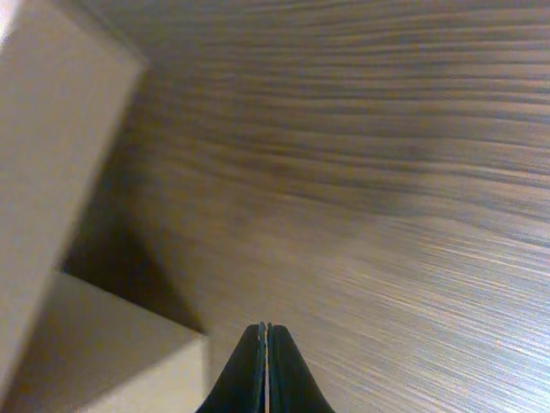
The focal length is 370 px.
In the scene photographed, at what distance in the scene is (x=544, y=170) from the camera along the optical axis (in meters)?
0.097

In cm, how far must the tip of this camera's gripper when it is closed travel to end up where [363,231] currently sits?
5.3

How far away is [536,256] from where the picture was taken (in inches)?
3.99

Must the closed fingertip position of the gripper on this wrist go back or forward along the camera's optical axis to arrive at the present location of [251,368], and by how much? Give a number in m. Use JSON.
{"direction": "back", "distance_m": 0.027}

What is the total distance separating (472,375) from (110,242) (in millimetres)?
191

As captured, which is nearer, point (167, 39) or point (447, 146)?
point (447, 146)

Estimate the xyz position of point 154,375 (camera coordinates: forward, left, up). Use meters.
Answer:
(0.149, 0.049, -0.069)

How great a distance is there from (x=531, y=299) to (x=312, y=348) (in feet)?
0.255

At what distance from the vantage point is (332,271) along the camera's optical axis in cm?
13.7

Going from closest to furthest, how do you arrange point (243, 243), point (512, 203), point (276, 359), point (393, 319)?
point (276, 359) → point (512, 203) → point (393, 319) → point (243, 243)

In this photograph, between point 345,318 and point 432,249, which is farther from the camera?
point 345,318

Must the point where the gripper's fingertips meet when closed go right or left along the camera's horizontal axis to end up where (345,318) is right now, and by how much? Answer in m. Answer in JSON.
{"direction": "right", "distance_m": 0.028}

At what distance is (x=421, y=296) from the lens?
12.1 cm

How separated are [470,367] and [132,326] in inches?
5.65

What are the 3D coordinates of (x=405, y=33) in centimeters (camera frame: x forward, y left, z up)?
(11.1, -3.9, 5.1)

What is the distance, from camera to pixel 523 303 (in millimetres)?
105

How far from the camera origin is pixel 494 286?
0.108m

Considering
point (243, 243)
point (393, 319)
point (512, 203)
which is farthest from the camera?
point (243, 243)

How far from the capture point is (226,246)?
0.544 feet

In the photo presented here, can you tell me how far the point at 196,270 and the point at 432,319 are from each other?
107 millimetres

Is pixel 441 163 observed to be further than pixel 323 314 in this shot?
No

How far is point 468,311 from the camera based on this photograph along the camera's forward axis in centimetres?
11.3

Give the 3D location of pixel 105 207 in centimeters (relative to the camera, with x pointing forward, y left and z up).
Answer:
(21.5, 9.9, 0.0)

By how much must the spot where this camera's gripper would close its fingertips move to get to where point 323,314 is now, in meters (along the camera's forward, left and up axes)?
(0.048, -0.021, -0.007)

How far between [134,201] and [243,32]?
4.18 inches

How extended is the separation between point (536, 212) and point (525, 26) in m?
0.048

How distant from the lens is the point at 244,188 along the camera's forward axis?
0.155 m
